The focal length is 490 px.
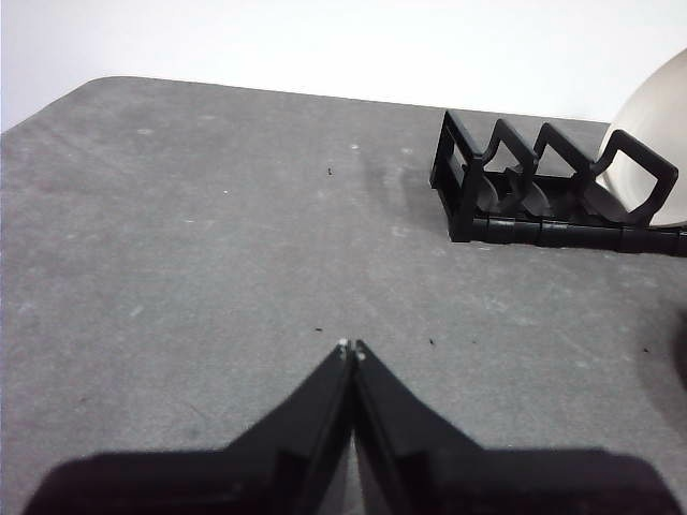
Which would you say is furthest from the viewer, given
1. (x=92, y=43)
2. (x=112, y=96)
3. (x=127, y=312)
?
(x=92, y=43)

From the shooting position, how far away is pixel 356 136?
0.601 meters

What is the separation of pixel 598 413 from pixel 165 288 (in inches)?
10.89

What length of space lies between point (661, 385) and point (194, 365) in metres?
0.279

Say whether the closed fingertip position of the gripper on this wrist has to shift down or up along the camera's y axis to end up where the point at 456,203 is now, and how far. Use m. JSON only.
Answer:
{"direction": "up", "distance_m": 0.074}

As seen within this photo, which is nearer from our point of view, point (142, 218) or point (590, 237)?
point (142, 218)

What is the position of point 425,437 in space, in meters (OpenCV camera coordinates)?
(0.012, 0.030, 0.082)

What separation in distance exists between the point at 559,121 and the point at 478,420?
0.621 m

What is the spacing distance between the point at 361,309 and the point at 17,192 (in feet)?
1.010

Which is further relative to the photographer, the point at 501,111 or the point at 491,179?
the point at 501,111

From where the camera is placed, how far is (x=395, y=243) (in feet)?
1.328

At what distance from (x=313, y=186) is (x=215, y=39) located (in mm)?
348

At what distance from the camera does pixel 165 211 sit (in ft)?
1.328

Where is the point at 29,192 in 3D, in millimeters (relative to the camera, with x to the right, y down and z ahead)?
(-269, -55, 409)

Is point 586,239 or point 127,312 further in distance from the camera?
point 586,239

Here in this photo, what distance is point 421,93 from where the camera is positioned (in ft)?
2.414

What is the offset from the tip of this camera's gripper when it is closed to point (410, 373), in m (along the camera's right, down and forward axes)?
(0.035, 0.041, 0.154)

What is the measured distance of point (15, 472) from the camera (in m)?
0.215

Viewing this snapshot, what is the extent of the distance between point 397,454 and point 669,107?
20.95 inches

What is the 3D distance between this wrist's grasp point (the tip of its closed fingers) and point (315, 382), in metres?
0.030

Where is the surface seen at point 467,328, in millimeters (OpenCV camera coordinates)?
(77, 47, 324)

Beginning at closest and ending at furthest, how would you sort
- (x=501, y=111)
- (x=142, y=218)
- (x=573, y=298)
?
(x=573, y=298), (x=142, y=218), (x=501, y=111)

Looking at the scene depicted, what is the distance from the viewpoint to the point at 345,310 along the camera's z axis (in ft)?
1.071

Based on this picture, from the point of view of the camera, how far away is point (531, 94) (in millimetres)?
744

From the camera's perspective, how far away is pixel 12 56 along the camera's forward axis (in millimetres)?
678

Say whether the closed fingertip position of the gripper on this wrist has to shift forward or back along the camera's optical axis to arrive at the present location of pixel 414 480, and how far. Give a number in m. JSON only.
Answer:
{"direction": "back", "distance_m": 0.070}

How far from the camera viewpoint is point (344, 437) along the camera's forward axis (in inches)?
4.45
